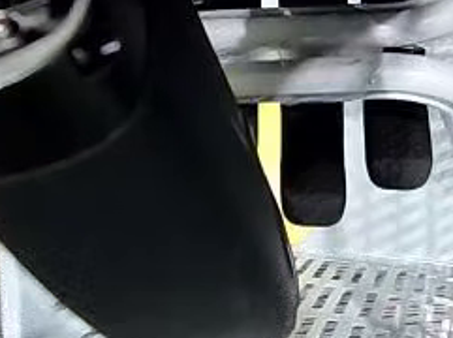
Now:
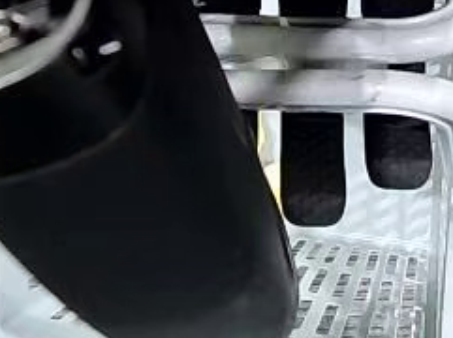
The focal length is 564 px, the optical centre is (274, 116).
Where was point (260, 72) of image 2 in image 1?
moved
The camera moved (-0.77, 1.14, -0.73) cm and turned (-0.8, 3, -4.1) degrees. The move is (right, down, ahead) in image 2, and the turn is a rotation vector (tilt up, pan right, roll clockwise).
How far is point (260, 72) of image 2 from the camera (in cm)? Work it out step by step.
Same point in image 1: it moved, so can't triangulate
Depth: about 9.9 cm
